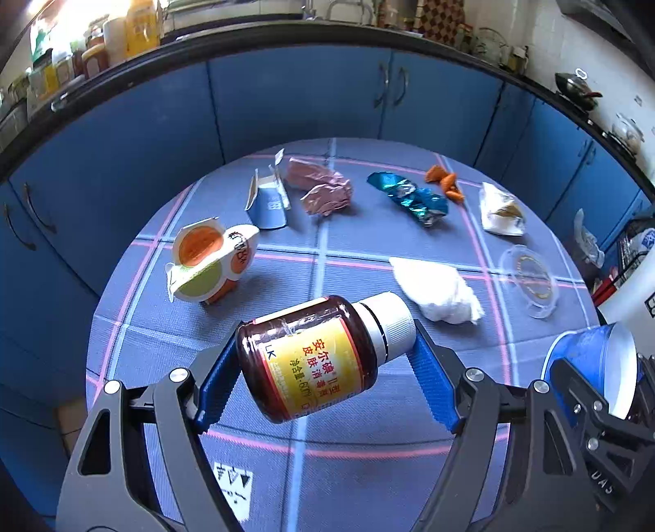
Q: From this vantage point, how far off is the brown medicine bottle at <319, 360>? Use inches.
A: ~3.1 inches
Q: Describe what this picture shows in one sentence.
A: A black gripper with blue pads has a brown bottle with a white cap between its jaws, above a table with a blue plaid cover scattered with wrappers and other litter, in a kitchen with blue cabinets.
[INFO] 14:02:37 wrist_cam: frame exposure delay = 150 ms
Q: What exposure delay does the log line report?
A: The exposure delay is 150 ms.
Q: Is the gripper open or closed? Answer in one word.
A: Open
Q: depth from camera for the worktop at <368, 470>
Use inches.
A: ~4.7 inches
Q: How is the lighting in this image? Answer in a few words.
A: Bright and fairly even
